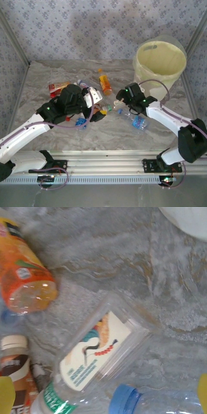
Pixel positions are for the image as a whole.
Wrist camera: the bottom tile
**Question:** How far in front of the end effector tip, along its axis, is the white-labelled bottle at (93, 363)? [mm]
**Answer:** ~54 mm

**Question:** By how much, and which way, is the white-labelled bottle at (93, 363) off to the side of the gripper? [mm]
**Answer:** left: 10 mm

